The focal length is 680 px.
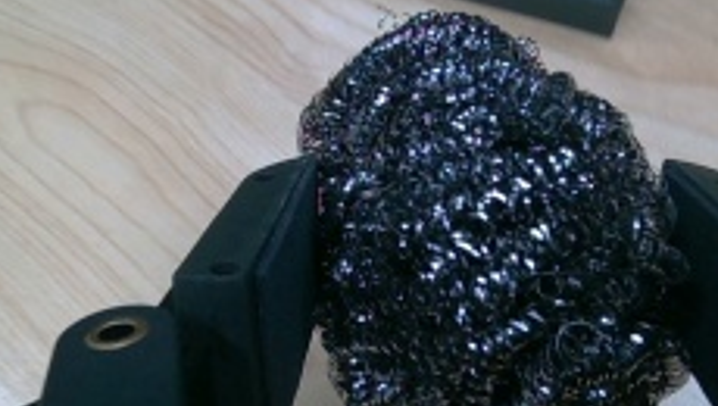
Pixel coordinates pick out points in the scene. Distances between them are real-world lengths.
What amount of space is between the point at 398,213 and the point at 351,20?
0.12 metres

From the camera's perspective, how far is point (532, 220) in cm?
7.4

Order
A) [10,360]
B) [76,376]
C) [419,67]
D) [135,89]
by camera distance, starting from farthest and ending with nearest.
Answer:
1. [135,89]
2. [10,360]
3. [419,67]
4. [76,376]

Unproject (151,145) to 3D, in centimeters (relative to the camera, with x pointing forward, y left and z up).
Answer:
(17.6, 5.1, 1.5)

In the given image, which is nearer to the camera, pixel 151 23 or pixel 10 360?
pixel 10 360

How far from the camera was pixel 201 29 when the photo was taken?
0.635 ft

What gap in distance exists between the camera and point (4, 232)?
16.8 cm

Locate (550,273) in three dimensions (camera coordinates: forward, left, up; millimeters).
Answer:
(73, -21, -8)

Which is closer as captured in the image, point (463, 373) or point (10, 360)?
point (463, 373)

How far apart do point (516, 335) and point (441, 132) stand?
0.03 metres

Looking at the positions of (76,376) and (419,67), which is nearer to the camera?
(76,376)

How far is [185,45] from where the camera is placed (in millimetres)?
191

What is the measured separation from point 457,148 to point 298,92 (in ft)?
0.35

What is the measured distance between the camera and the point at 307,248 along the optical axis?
8.8 cm

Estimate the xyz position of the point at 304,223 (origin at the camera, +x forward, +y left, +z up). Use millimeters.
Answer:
(87, 7, -3)

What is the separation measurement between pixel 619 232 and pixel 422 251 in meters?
0.02

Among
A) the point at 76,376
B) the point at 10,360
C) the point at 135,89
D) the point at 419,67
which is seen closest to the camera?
the point at 76,376

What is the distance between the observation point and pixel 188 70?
0.19 m

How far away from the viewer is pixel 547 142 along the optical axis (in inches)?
3.04

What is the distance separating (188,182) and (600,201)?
4.61 inches

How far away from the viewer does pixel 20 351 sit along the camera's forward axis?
0.15 meters

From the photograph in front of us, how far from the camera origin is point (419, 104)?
8.6 centimetres

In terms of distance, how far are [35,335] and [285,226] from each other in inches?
3.97
